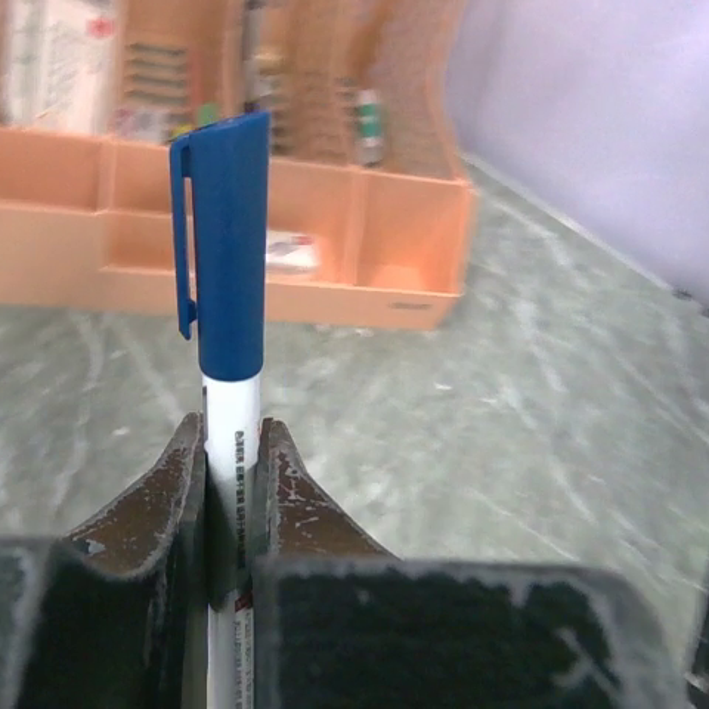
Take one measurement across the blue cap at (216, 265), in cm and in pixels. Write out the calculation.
True span ~ 3.9 cm
Edges: (213, 378), (220, 121)
Apparent span = sqrt((220 - 213)**2 + (378 - 121)**2) = 257 px
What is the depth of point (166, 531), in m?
0.081
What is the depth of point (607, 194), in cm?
61.3
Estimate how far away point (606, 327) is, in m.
0.528
